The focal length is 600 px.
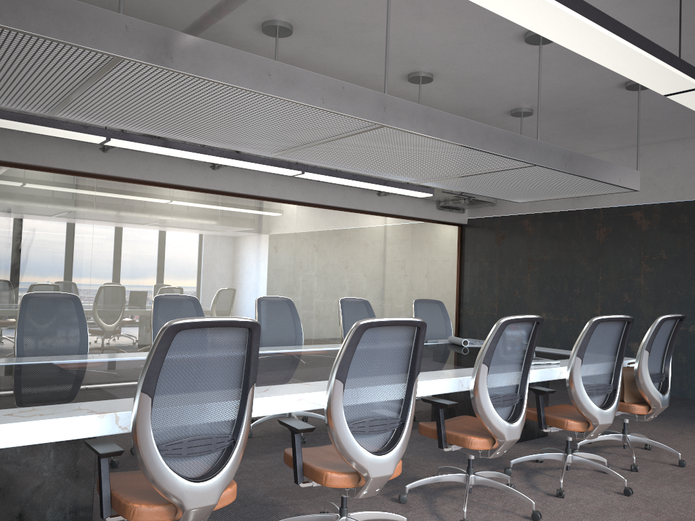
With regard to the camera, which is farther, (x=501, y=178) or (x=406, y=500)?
(x=501, y=178)

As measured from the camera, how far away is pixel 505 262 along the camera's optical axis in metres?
9.96

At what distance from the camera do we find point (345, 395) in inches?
106

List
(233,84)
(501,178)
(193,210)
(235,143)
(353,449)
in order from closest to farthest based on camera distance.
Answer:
(353,449), (233,84), (235,143), (501,178), (193,210)

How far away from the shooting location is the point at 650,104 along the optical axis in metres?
6.47

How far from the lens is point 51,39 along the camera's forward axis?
2561 millimetres

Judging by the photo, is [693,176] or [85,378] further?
[693,176]

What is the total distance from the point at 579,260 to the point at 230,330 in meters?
7.68

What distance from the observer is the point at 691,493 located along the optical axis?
397cm

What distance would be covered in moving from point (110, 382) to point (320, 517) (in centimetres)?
128

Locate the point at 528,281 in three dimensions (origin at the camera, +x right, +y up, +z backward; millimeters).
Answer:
(2885, -341, -9601)

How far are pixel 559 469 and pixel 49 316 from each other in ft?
12.6

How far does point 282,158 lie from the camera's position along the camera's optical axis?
485 cm

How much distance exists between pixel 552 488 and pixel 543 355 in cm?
146

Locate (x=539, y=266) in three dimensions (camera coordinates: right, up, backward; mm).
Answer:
(3021, -91, -9450)

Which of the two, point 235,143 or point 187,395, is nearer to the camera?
point 187,395

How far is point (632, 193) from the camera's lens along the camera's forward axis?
836 centimetres

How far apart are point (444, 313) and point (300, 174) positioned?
2225 mm

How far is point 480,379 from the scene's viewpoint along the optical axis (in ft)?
10.9

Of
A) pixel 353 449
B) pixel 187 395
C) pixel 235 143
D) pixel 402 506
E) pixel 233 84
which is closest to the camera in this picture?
pixel 187 395

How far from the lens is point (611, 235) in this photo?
857 cm

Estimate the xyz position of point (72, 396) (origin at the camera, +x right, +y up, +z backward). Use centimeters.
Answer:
(-125, -62, -272)

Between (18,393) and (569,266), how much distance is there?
7958 mm
